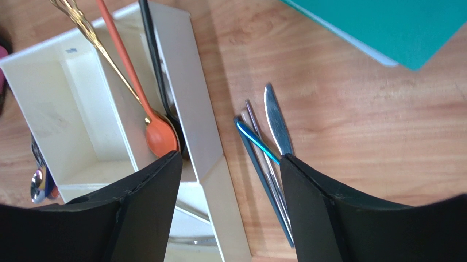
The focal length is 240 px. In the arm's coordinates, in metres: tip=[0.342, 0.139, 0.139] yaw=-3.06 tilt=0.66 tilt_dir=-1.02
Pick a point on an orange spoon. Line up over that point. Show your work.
Orange spoon: pixel (161, 137)
Going straight down, the gripper lands at: (267, 114)
Gap right in the image: about -0.104 m
Gap up in the image: about -0.021 m
Image right, in the arm's axes = (cos(yaw), sin(yaw)) = (cos(-3.06), sin(-3.06)) = (-0.997, -0.082)
Image up, in the arm's axes = (-sin(yaw), cos(yaw)) = (0.082, -0.997)
Move = gap right * image right + gap up * image up = -0.104 * (-0.997, -0.082) + (-0.021) * (0.082, -0.997) = (0.102, 0.029) m
Goal = tip + move = (0.342, 0.139) + (0.102, 0.029) = (0.444, 0.168) m
Length of the move = sqrt(0.102^2 + 0.029^2) = 0.106 m
Lined up already (within 0.02 m)? 0.106 >= 0.02, so no
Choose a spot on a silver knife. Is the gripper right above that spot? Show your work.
Silver knife: pixel (276, 123)
Going straight down, the gripper lands at: (267, 114)
Gap right in the image: about 0.009 m
Gap up in the image: about -0.009 m
Image right, in the arm's axes = (cos(yaw), sin(yaw)) = (cos(-3.06), sin(-3.06)) = (-0.997, -0.082)
Image up, in the arm's axes = (-sin(yaw), cos(yaw)) = (0.082, -0.997)
Move = gap right * image right + gap up * image up = 0.009 * (-0.997, -0.082) + (-0.009) * (0.082, -0.997) = (-0.010, 0.008) m
Goal = tip + move = (0.342, 0.139) + (-0.010, 0.008) = (0.332, 0.147) m
Length of the move = sqrt((-0.010)^2 + 0.008^2) = 0.013 m
Lined up (within 0.02 m)? 0.013 < 0.02, so yes
